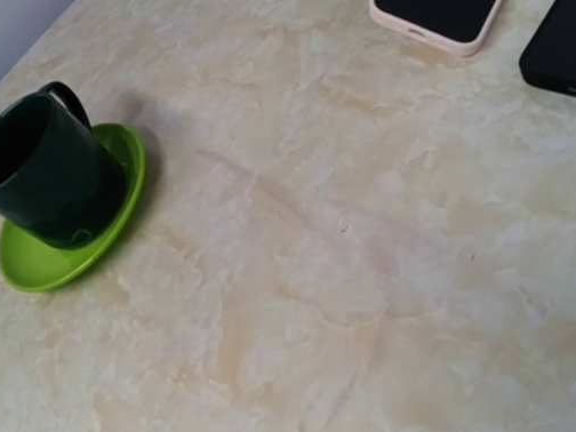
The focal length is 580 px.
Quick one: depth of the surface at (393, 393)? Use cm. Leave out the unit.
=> 25.9
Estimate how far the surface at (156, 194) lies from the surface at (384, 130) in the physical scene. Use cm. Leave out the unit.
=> 16.9
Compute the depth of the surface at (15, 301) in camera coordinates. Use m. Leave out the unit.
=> 0.423
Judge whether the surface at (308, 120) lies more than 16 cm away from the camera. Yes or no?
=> yes
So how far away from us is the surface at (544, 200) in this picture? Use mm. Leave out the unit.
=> 276
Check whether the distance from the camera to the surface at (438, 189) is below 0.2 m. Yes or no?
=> no
